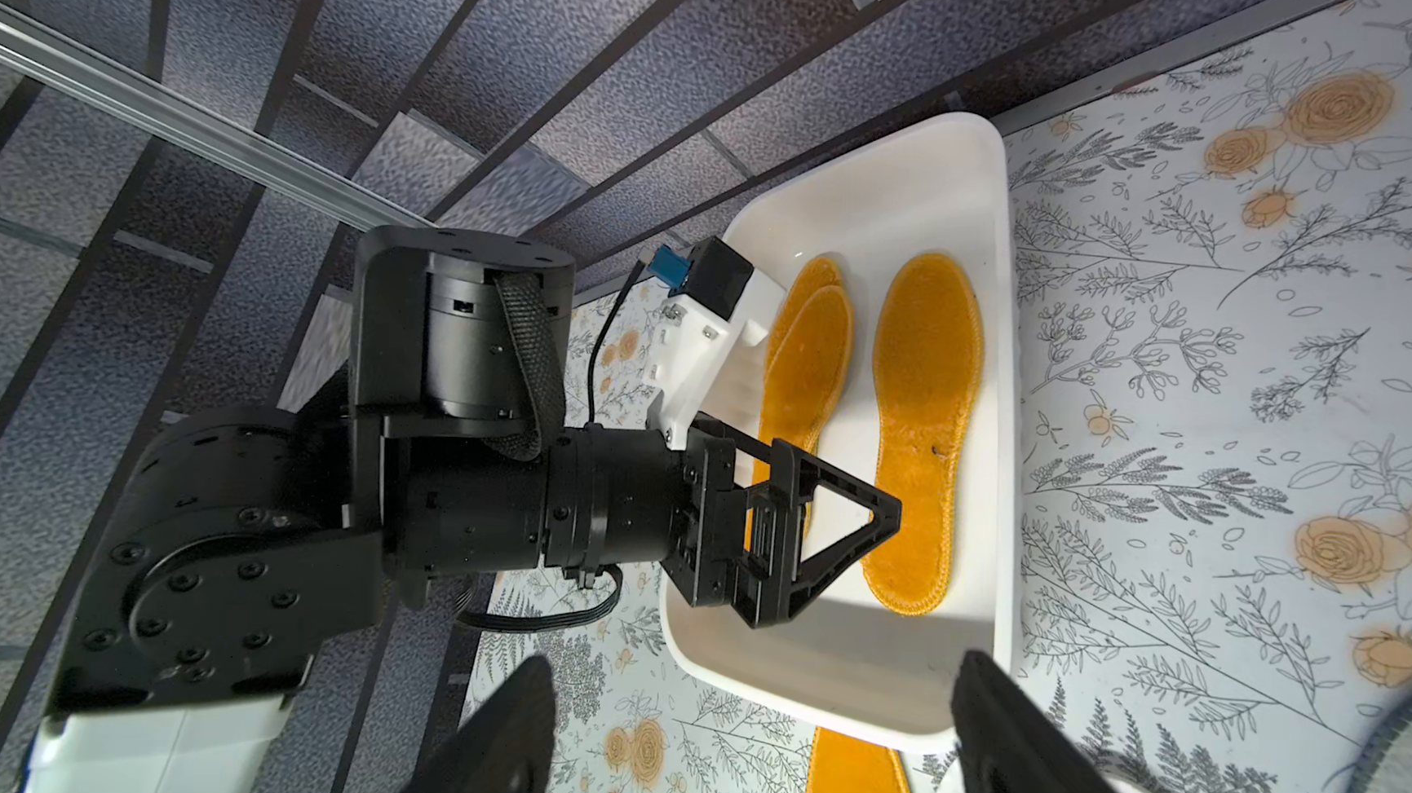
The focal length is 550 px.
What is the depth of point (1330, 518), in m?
0.239
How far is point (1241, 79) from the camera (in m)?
0.318
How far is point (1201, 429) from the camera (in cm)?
27.9
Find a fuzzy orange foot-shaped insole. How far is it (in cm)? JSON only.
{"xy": [929, 345], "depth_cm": 38.3}
